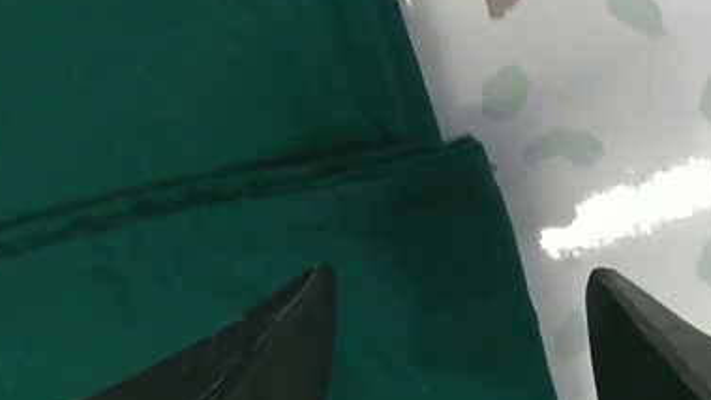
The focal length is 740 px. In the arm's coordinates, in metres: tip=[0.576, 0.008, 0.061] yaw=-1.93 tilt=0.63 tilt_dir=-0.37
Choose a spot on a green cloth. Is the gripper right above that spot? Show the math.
Green cloth: pixel (141, 109)
Spot straight below the gripper: (459, 229)
Gap right in the image: about -0.076 m
Gap up in the image: about 0.031 m
Image right, in the arm's axes = (cos(yaw), sin(yaw)) = (cos(-1.93), sin(-1.93)) = (-0.352, -0.936)
Image up, in the arm's axes = (-sin(yaw), cos(yaw)) = (0.936, -0.352)
Move = gap right * image right + gap up * image up = -0.076 * (-0.352, -0.936) + 0.031 * (0.936, -0.352) = (0.056, 0.060) m
New position = tip + move = (0.576, 0.008) + (0.056, 0.060) = (0.632, 0.068) m
Distance to move = sqrt(0.056^2 + 0.060^2) = 0.082 m
Lined up (within 0.02 m)? 0.082 >= 0.02, so no
